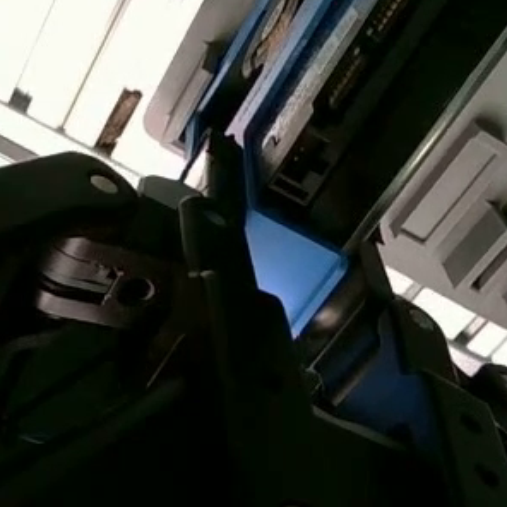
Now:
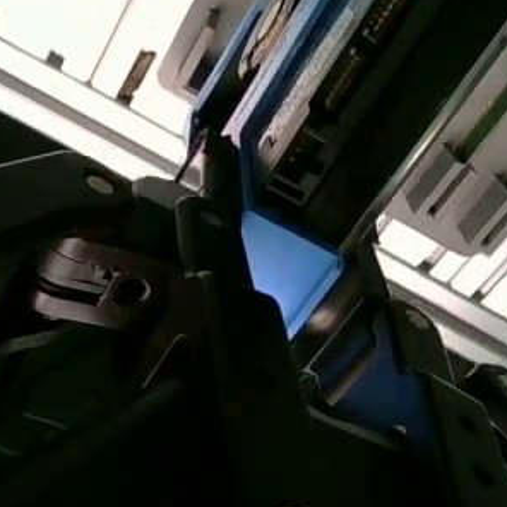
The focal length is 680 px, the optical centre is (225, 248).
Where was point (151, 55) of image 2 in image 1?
[136, 96]
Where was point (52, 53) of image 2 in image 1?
[16, 92]
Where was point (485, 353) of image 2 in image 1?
out of view
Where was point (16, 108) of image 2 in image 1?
out of view
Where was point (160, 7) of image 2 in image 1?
[146, 40]
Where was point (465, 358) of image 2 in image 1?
hidden
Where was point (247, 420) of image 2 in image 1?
on the gripper
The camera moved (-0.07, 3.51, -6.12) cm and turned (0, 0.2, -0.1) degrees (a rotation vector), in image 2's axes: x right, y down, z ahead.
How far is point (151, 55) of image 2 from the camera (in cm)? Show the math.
In image 1: (136, 96)
Lens distortion: small
Without the rotation = (136, 96) rotated by (0, -0.2, 0.1) degrees = (134, 96)
Disparity in y = 96 − 55 = 41 px
Pixels from centre = 96 − 248 = -152 px
Depth = (focal length × move down − pixels from centre × move ahead) / disparity = (680 × 3.51 − (-152) × (-6.12)) / 41 = (2386.8 − 930.24) / 41 = 1456.56 / 41 = 35.5 cm
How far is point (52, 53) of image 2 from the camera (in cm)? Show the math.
In image 1: (16, 92)
Lens distortion: small
Without the rotation = (16, 92) rotated by (0, -0.2, 0.1) degrees = (14, 91)
Disparity in x = 14 − 52 = -38 px
Pixels from centre = 14 − 225 = -211 px
Depth = (focal length × move right − pixels from centre × move ahead) / disparity = (680 × (-0.07) − (-211) × (-6.12)) / (-38) = (-47.6 − 1291.32) / (-38) = -1338.92 / (-38) = 35.2 cm
